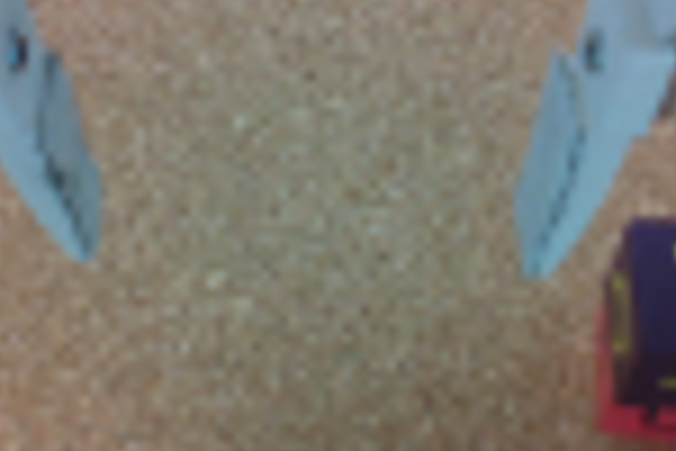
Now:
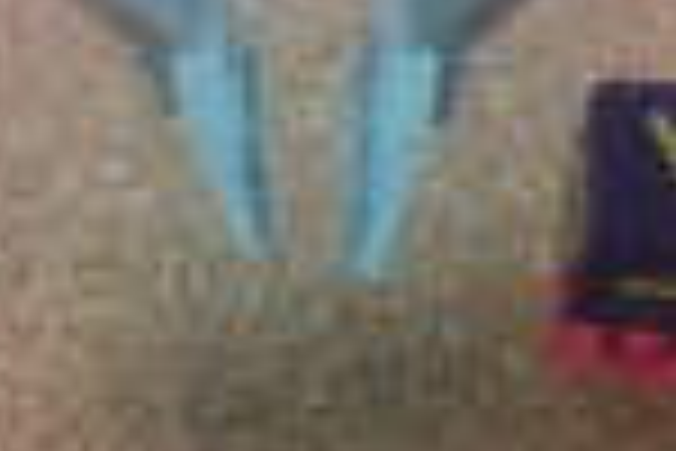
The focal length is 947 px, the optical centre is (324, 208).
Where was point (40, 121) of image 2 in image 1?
[150, 238]
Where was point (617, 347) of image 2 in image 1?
[655, 422]
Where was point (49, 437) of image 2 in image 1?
out of view
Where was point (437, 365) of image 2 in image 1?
[506, 437]
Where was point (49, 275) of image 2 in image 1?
[175, 372]
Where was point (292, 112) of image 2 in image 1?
[364, 222]
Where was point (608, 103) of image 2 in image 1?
[646, 239]
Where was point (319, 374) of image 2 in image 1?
[410, 449]
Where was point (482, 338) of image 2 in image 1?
[541, 413]
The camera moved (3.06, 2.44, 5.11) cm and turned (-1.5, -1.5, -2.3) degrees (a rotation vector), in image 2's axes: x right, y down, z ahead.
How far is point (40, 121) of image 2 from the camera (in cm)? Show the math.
Same point in image 1: (150, 238)
Lens distortion: small
With the camera's turn undone = (150, 238) rotated by (1.5, 1.5, 2.3) degrees = (175, 207)
Disparity in x = 175 − 40 = 135 px
Pixels from centre = 175 − 324 = -149 px
Depth = (focal length × move right − pixels from centre × move ahead) / disparity = (947 × 3.06 − (-149) × 5.11) / 135 = (2897.82 − (-761.39)) / 135 = 3659.21 / 135 = 27.1 cm
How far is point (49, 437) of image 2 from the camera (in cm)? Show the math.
Same point in image 1: out of view, so can't triangulate
Depth by eye ≈ 22.5 cm
